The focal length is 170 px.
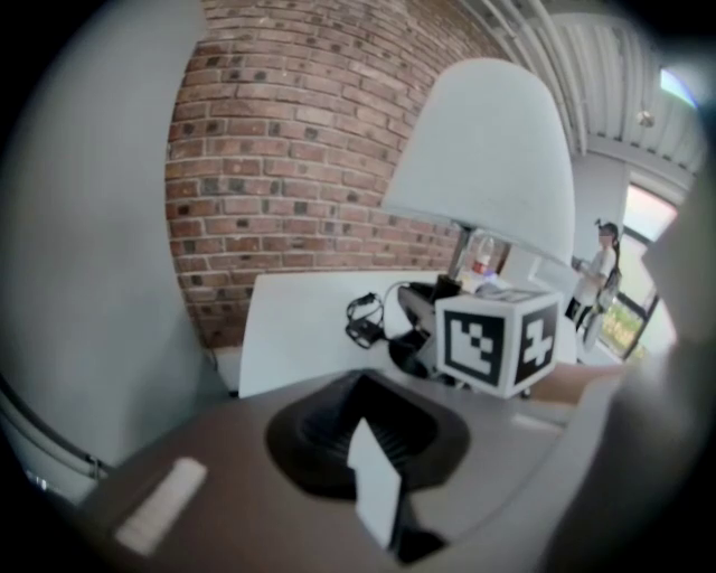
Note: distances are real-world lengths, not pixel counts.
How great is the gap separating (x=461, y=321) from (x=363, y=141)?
619 millimetres

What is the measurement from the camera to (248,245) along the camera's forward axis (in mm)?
475

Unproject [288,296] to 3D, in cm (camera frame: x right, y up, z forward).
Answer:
(-15.1, -1.9, 34.2)

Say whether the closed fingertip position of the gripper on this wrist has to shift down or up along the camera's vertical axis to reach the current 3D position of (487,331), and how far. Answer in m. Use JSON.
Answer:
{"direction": "up", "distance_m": 0.025}

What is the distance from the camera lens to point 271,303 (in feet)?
1.004

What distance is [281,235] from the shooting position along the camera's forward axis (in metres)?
0.506

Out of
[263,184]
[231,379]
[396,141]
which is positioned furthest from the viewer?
[231,379]

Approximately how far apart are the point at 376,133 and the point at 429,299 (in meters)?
0.596

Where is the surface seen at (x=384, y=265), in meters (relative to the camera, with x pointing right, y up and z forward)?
(0.111, 0.095, 0.742)

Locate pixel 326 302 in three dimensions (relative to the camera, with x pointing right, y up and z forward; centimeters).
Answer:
(-6.9, -3.2, 34.6)

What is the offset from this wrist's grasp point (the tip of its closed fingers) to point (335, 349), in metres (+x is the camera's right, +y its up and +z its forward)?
(-0.044, -0.041, 0.134)

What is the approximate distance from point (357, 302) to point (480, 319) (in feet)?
0.879

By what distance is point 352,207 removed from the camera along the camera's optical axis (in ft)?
1.838

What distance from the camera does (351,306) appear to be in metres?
0.341

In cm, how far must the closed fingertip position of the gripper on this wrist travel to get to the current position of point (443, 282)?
13.7

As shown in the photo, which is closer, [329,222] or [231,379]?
[329,222]

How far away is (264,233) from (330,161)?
308 mm

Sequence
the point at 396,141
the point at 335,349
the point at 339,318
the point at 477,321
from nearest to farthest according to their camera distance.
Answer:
the point at 477,321, the point at 335,349, the point at 339,318, the point at 396,141

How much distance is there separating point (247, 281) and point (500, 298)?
0.646m

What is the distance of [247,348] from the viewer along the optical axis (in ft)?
0.677

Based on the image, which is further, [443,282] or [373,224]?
[373,224]

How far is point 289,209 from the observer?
1.572 feet

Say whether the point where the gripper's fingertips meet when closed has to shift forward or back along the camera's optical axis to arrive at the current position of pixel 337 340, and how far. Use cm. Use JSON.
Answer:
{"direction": "forward", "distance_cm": 15.0}

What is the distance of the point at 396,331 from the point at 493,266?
59.30 inches

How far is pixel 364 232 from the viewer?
625 millimetres

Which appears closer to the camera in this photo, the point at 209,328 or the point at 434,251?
the point at 209,328

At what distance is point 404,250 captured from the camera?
74.7 cm
